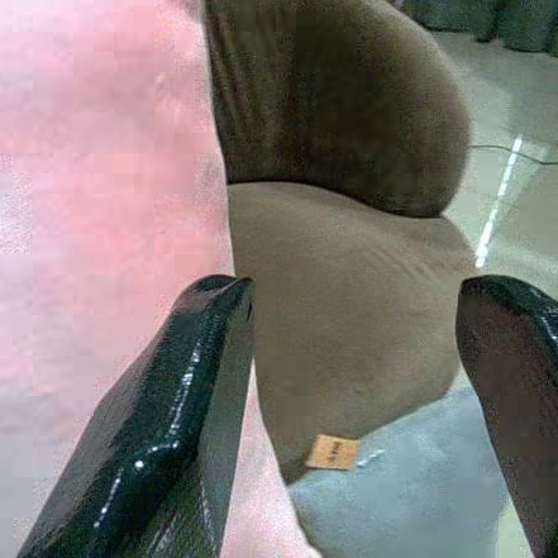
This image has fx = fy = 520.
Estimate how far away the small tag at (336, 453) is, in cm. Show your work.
Actual size ≈ 4.4 cm
Endpoints: (311, 450), (355, 456)
Apparent size = √((355 − 311)² + (456 − 450)²) = 44 px
Distance from the camera = focal length × actual size / apparent size = 520 × 4.4 / 44 = 52.0 cm
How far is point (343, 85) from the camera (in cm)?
79.0
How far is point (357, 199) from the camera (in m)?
0.860
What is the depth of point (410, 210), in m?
0.824
